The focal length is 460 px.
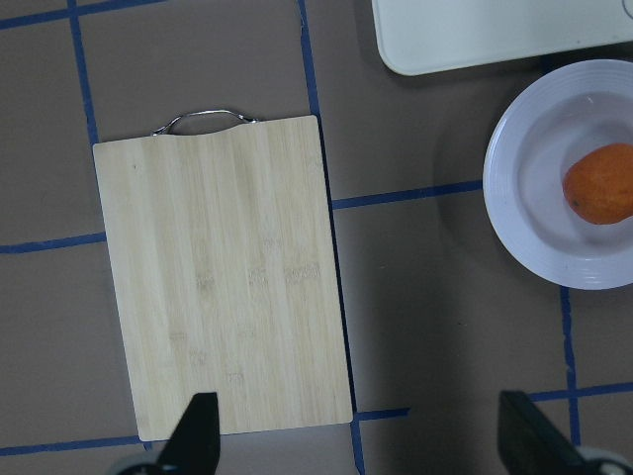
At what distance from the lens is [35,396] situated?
0.526m

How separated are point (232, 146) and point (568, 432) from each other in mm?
478

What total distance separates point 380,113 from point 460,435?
0.363 metres

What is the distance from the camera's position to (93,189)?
499 millimetres

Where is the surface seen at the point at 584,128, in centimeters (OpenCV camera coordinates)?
(26.9, -11.3, 46.5)

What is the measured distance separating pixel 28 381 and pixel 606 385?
647 mm

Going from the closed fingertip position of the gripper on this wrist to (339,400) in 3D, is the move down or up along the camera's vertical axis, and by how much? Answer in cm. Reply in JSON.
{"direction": "down", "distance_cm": 11.6}

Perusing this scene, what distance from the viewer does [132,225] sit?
48.6cm

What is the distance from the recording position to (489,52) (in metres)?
0.466

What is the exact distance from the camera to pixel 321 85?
47.8cm

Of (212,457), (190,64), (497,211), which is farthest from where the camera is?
(190,64)

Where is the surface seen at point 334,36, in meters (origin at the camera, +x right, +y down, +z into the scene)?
(0.016, -0.209, 0.473)

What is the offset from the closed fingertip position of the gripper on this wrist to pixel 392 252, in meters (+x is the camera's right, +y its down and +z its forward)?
(0.066, -0.043, 0.332)

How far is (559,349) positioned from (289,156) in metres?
0.356

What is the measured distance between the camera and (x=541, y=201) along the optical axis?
0.474 m

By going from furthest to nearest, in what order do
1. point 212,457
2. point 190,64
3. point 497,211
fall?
point 190,64 > point 497,211 > point 212,457

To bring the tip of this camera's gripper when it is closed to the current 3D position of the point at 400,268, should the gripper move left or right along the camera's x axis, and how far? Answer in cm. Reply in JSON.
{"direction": "right", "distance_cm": 7.5}

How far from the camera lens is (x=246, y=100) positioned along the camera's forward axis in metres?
0.483

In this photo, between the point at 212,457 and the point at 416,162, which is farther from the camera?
the point at 416,162

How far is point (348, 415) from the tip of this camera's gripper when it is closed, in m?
0.363

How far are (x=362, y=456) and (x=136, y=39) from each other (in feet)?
1.693

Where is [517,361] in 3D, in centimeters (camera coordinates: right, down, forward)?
(21.6, 13.3, 49.9)

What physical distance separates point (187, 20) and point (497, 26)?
1.046 feet

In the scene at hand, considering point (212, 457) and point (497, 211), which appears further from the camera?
point (497, 211)

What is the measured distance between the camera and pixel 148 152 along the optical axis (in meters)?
0.477

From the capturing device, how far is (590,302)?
0.490 meters

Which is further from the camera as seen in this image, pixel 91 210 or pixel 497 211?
pixel 91 210
